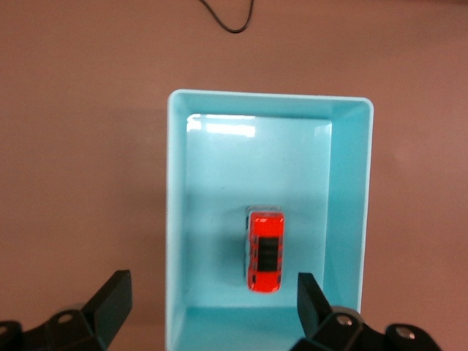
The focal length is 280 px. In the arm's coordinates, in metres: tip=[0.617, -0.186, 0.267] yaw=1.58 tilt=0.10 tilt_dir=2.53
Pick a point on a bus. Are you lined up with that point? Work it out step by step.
Bus: pixel (265, 250)
Going straight down, the gripper lands at: (217, 209)
Offset right in the picture ≈ 0.064 m
Offset up in the picture ≈ -0.049 m
Picture right, in the arm's axes = (cos(yaw), sin(yaw)) = (cos(1.58), sin(1.58)) = (-0.009, 1.000)
Picture up, in the arm's axes = (-sin(yaw), cos(yaw)) = (-1.000, -0.009)
Move = offset right · picture right + offset up · picture up = 0.064 · (-0.009, 1.000) + (-0.049) · (-1.000, -0.009) = (0.048, 0.064) m
New position = tip + move = (0.617, -0.186) + (0.048, 0.064) = (0.665, -0.122) m
Length of the move = √(0.048² + 0.064²) = 0.080 m
Lined up (within 0.02 m)? 0.080 ≥ 0.02, so no
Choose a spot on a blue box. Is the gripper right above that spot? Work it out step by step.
Blue box: pixel (349, 190)
Going straight down, the gripper lands at: (217, 209)
Offset right in the picture ≈ 0.176 m
Offset up in the picture ≈ 0.030 m
Picture right, in the arm's axes = (cos(yaw), sin(yaw)) = (cos(1.58), sin(1.58)) = (-0.009, 1.000)
Picture up, in the arm's axes = (-sin(yaw), cos(yaw)) = (-1.000, -0.009)
Move = offset right · picture right + offset up · picture up = 0.176 · (-0.009, 1.000) + 0.030 · (-1.000, -0.009) = (-0.032, 0.176) m
New position = tip + move = (0.617, -0.186) + (-0.032, 0.176) = (0.585, -0.010) m
Length of the move = √((-0.032)² + 0.176²) = 0.179 m
Lined up (within 0.02 m)? 0.179 ≥ 0.02, so no
